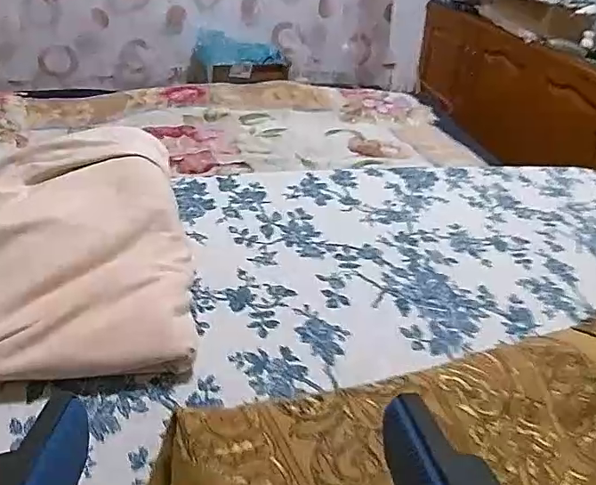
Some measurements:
camera depth of the bed located at (426, 239) (inches) ... 16
distance from camera to the spot at (455, 111) (inches) ... 85
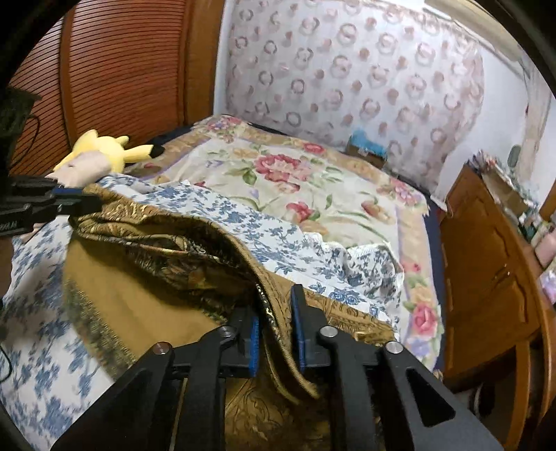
camera depth of the spot at (249, 148) (inches) ... 42
distance from camera to the curtain located at (347, 69) (inches) ... 49
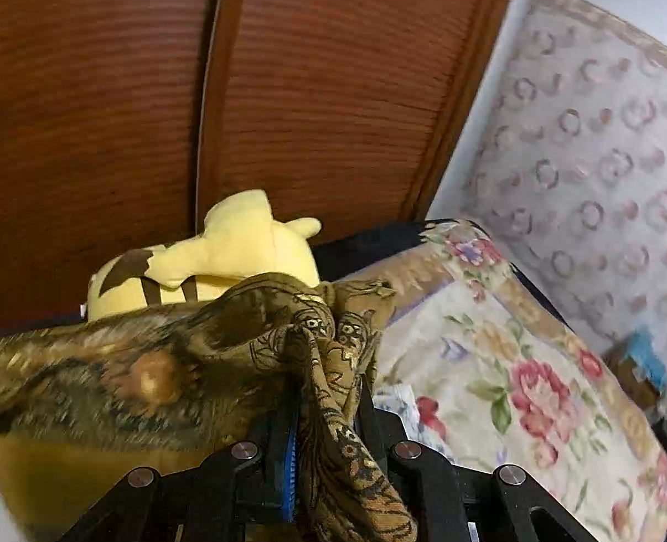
camera depth of the spot at (584, 188) (inches) ... 53
distance from camera to the wooden wardrobe doors located at (161, 87) (inches) ... 19
